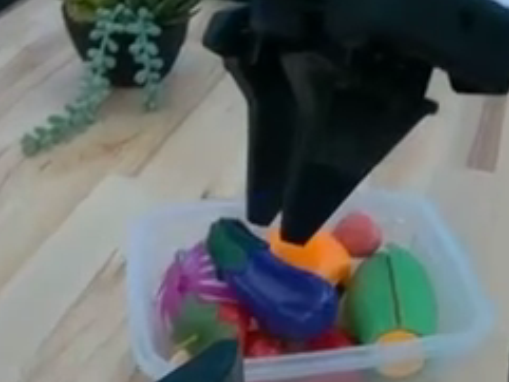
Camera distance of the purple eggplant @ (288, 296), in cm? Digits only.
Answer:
32.4
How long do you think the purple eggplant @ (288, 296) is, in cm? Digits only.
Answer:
7.4
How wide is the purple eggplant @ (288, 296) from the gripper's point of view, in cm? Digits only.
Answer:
2.9
